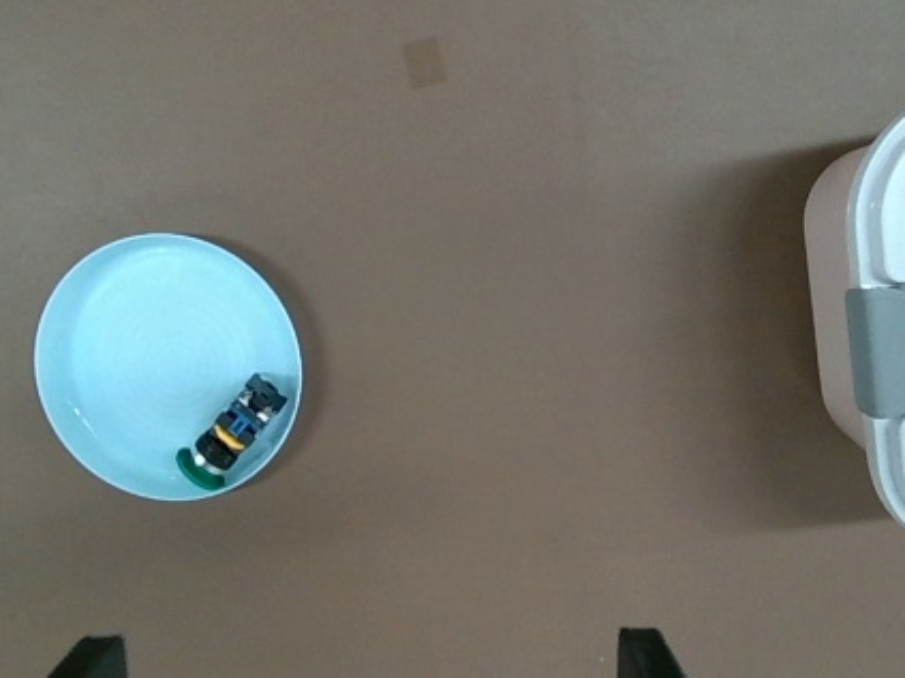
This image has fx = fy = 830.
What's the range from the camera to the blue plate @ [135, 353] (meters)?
0.578m
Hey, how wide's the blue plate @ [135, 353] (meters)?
0.187m
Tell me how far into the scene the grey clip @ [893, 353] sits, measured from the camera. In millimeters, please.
401mm
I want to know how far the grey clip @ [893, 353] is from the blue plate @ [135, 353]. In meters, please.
0.466m
